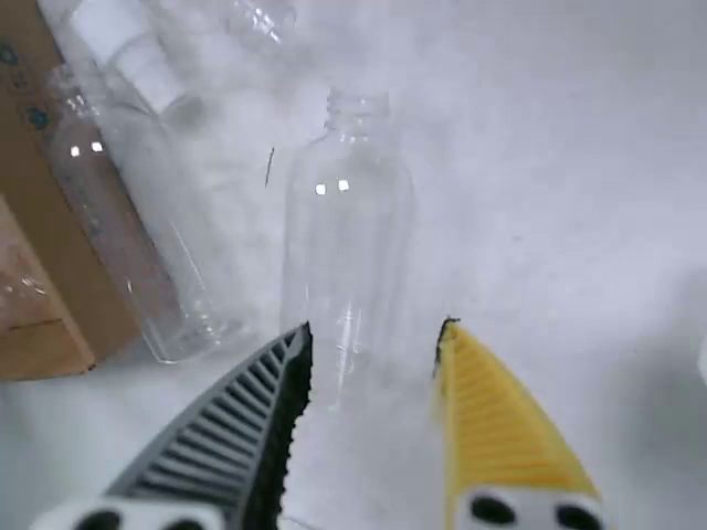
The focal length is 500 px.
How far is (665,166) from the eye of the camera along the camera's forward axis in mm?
156

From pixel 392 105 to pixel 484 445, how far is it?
12.9 centimetres

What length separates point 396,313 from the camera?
213 millimetres

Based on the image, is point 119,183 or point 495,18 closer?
point 495,18

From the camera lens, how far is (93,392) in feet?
1.060

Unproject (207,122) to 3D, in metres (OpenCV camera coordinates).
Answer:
(-0.063, -0.062, 0.214)

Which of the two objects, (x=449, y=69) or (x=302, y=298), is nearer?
(x=449, y=69)

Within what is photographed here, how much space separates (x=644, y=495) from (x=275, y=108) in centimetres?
21.3

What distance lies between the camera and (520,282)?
0.188m

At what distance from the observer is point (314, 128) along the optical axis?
0.196m

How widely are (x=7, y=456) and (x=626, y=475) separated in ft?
1.449

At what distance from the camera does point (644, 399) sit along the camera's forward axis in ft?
0.607

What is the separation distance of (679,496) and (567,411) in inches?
2.07

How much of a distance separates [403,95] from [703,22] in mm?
90

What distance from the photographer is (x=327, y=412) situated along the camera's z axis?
25.0 cm

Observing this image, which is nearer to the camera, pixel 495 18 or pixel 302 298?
pixel 495 18

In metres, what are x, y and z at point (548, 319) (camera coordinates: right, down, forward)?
(0.073, 0.020, 0.189)

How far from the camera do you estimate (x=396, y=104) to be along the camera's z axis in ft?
0.594

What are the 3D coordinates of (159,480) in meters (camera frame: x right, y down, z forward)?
(-0.032, 0.035, 0.082)

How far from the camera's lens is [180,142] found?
22.3 centimetres

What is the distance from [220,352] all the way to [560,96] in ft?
0.650
